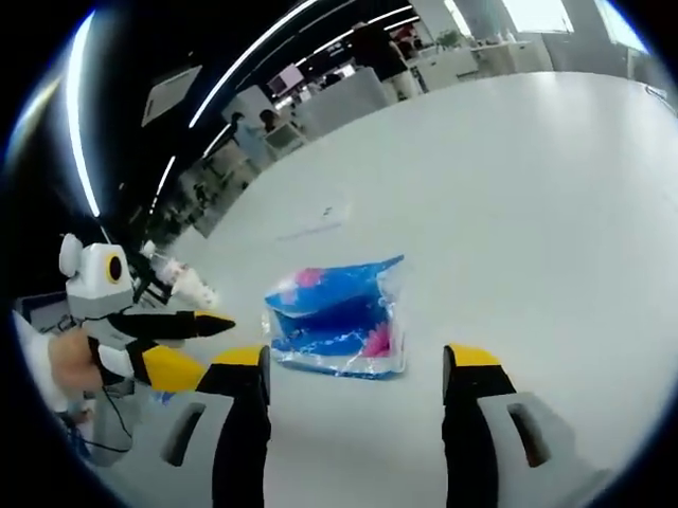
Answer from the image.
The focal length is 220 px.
Query: Distance of the cup at <185, 283> from the lens?
Result: 30.3 cm.
Query: Give me the depth of the faint power strip at <317, 222>.
Result: 34.1 cm.
Query: From where this photo was taken, how far away is the spot at <482, 153>?
Result: 24.6 cm.
Query: The spot at <176, 180> farther than the spot at <355, 291> by?
Result: 378.3 cm.
